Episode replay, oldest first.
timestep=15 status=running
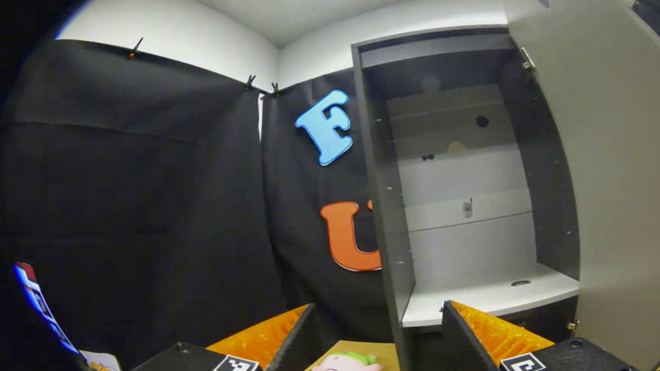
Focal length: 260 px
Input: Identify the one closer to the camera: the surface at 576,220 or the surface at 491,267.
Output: The surface at 576,220.
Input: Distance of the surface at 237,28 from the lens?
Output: 163 cm.
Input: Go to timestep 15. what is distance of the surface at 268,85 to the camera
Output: 126 cm.
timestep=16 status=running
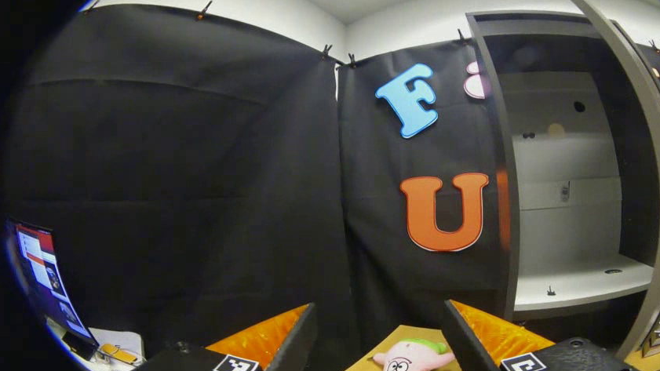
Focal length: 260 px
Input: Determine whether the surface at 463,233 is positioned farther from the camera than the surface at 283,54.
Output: No.
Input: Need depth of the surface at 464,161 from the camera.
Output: 75 cm.
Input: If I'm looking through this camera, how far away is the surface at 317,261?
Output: 87 cm.
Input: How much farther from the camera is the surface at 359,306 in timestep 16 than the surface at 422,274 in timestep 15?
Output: 32 cm.
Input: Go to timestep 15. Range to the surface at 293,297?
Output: 94 cm.
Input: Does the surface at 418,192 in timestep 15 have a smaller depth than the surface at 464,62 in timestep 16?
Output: Yes.
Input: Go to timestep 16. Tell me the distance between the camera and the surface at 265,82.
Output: 85 cm.
